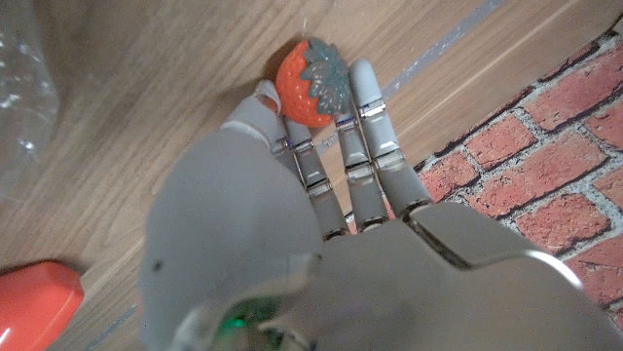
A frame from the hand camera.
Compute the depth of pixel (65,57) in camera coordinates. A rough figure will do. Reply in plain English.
I'd estimate 87 mm.

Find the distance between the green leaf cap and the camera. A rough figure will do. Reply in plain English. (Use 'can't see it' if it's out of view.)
Approximately 108 mm.

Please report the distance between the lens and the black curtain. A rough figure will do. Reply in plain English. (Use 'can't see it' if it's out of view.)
can't see it

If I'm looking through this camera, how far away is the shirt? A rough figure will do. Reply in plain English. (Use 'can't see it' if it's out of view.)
can't see it

